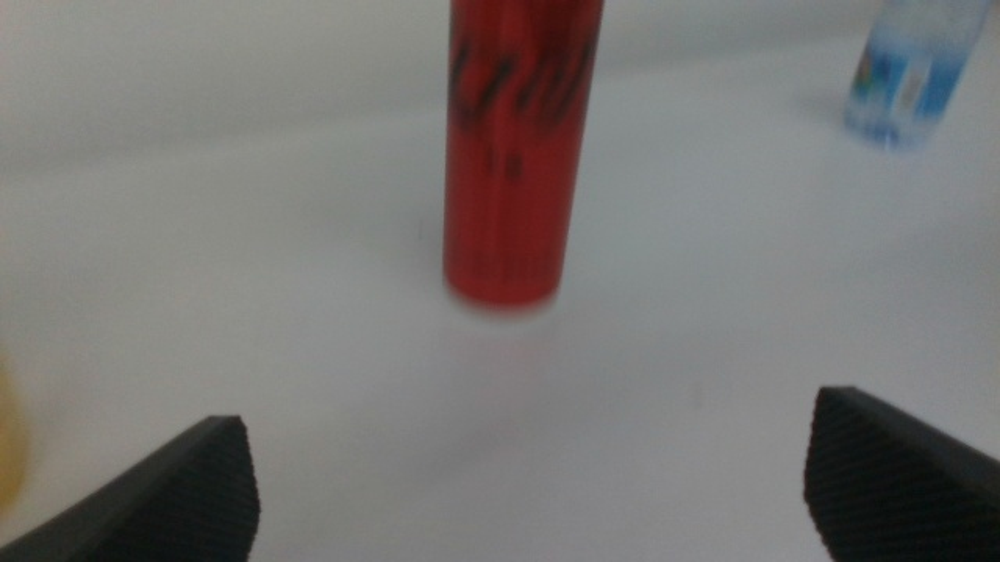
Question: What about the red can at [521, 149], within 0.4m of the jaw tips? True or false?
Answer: True

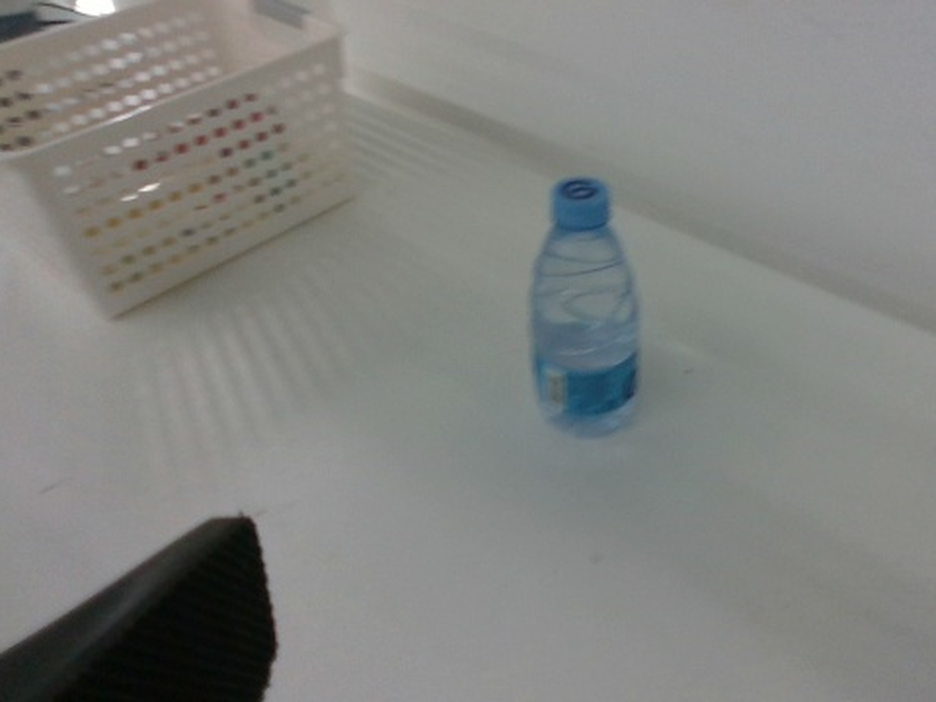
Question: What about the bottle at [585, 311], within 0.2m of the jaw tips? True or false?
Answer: False

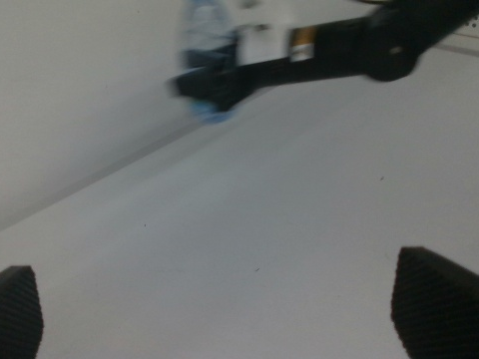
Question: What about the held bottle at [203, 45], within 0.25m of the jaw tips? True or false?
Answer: False

